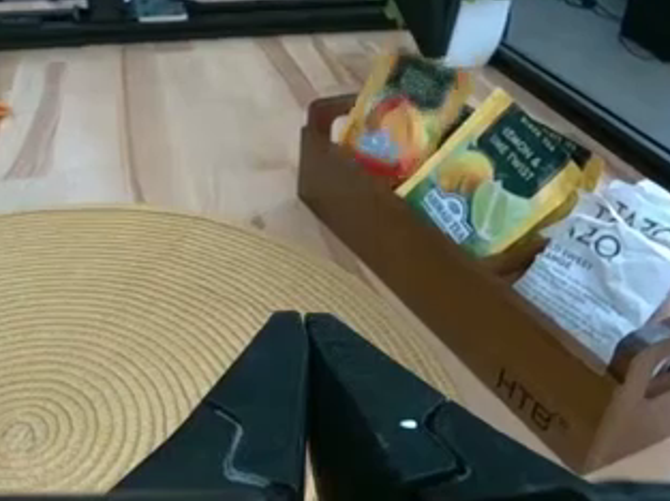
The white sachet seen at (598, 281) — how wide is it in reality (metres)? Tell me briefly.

Somewhere near 0.053 m.

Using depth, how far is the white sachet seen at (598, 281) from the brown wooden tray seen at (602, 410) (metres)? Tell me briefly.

0.051 m or so.

